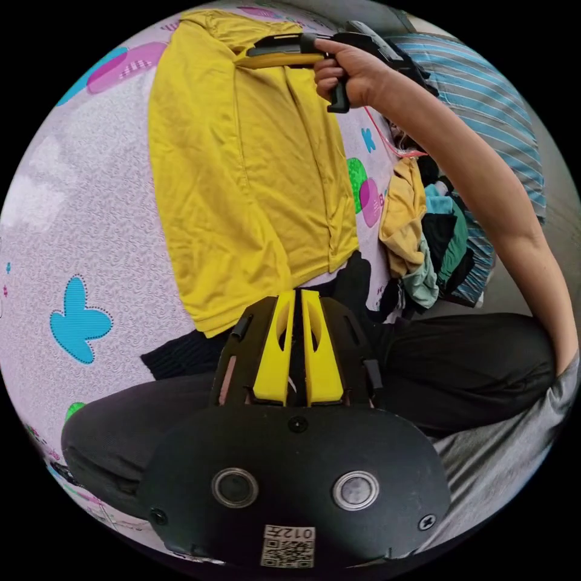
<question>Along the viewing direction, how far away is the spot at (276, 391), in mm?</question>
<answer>62</answer>
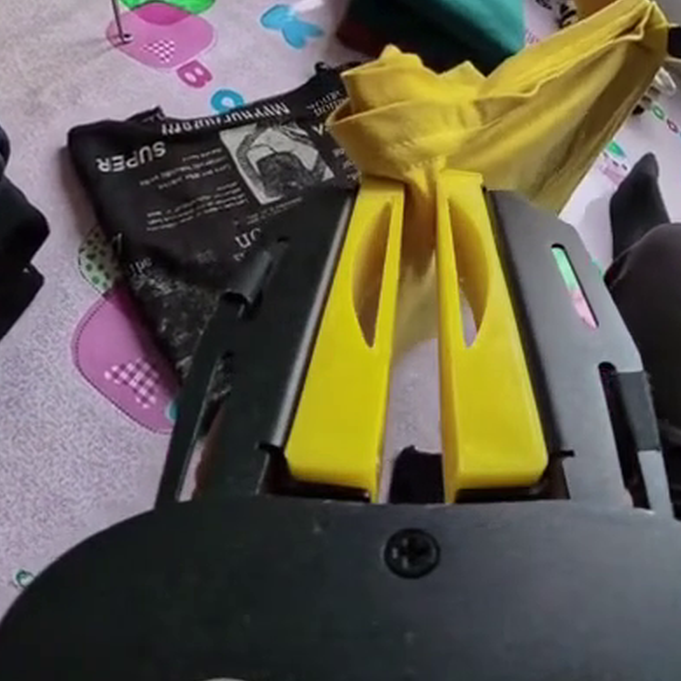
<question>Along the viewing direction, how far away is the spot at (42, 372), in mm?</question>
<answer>445</answer>
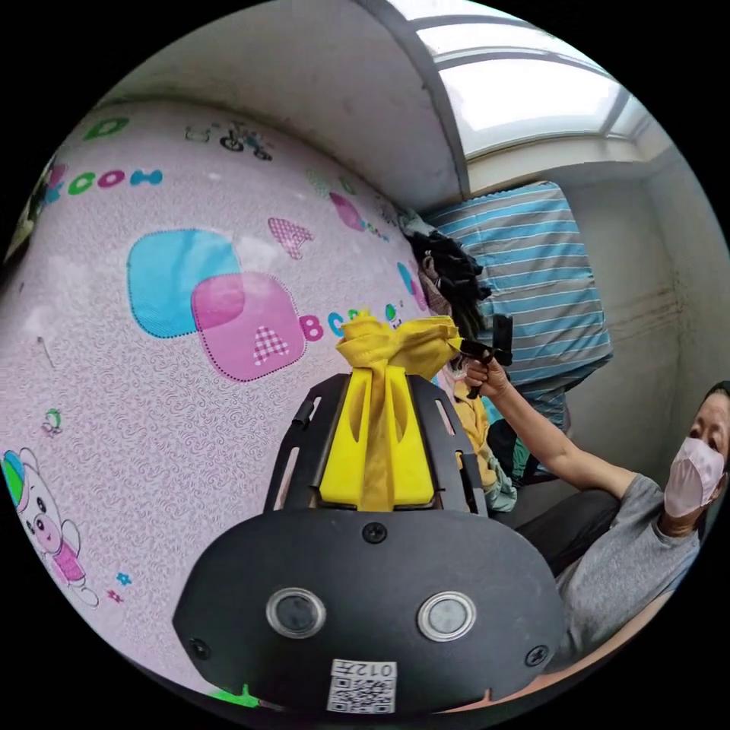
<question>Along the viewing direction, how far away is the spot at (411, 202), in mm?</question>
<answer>1121</answer>
